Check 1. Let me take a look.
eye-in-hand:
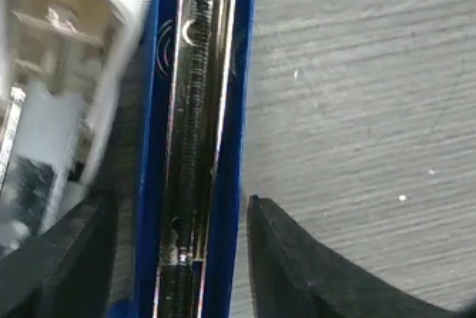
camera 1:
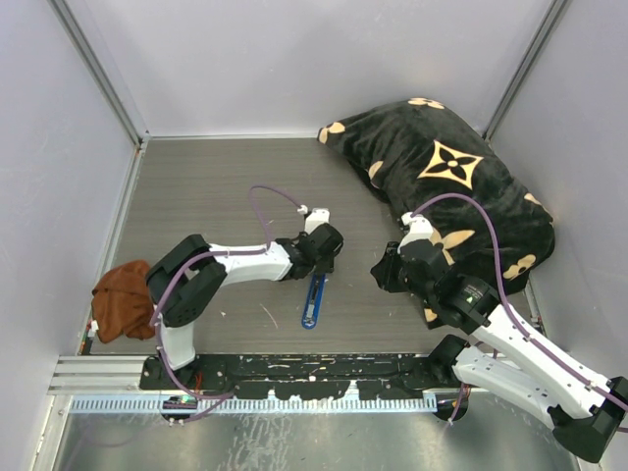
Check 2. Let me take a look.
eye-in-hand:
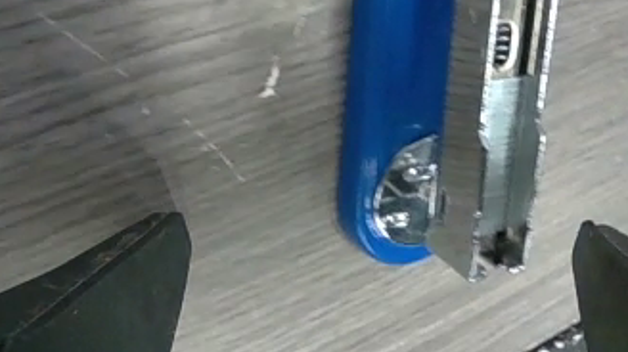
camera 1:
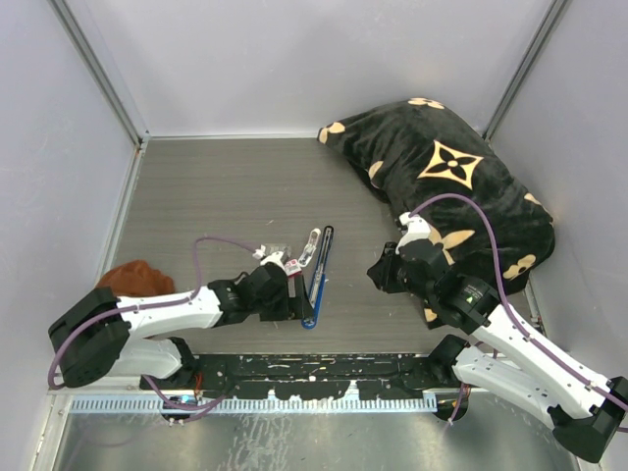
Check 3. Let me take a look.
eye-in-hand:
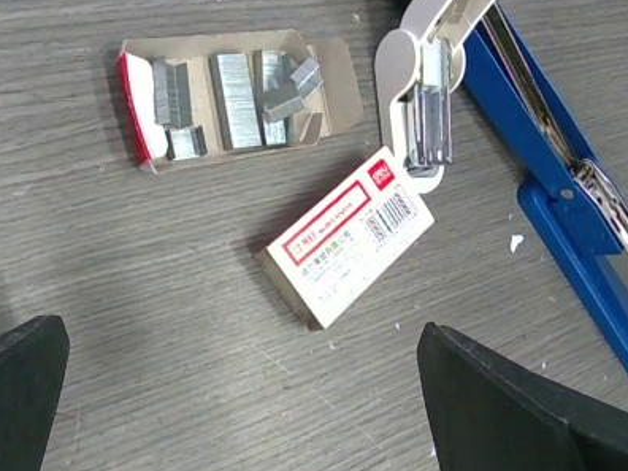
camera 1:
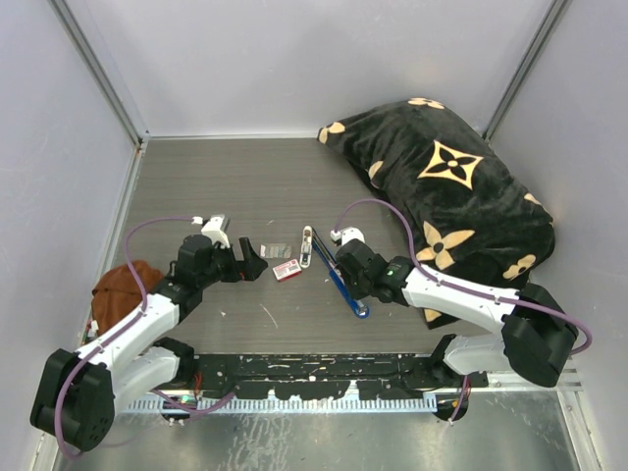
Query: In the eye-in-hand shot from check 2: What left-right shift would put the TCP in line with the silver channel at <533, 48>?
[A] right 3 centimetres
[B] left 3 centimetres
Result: [A] right 3 centimetres
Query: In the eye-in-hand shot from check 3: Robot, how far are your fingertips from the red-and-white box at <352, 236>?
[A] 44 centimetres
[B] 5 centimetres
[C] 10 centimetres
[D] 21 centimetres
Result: [C] 10 centimetres
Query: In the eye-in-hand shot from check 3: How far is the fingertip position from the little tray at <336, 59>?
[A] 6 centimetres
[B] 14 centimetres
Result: [B] 14 centimetres
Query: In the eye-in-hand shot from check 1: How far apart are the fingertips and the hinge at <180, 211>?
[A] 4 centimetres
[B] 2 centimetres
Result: [B] 2 centimetres
